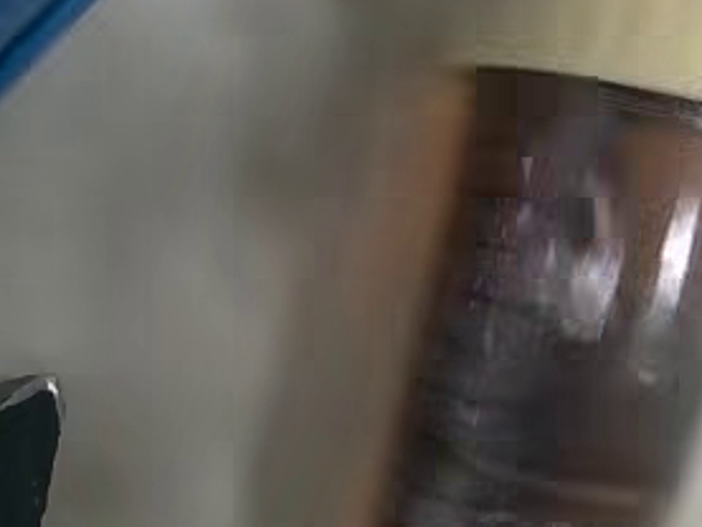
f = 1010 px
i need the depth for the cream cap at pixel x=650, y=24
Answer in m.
0.088 m

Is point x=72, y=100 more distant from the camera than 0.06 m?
yep

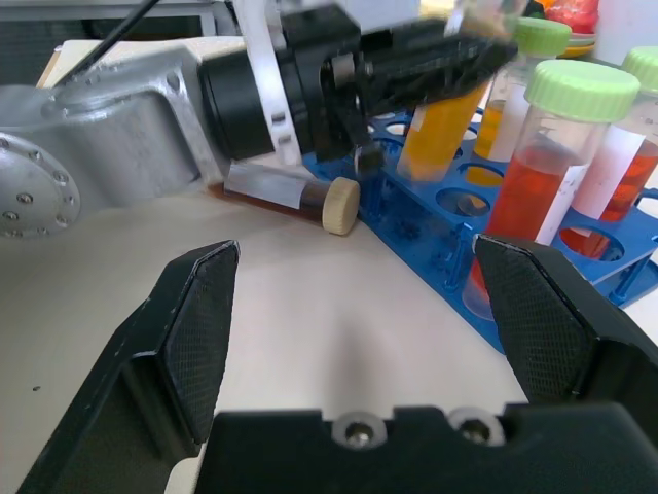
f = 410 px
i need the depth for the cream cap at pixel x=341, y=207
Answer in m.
0.236 m

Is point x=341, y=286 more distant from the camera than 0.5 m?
nope

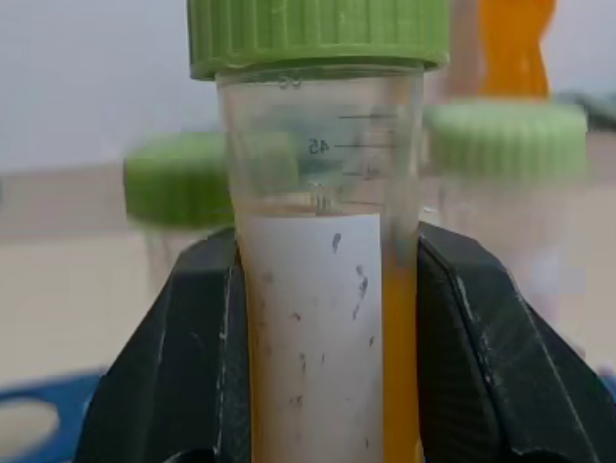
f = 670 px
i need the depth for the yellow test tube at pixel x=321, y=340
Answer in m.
0.082 m

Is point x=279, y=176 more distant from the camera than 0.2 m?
nope

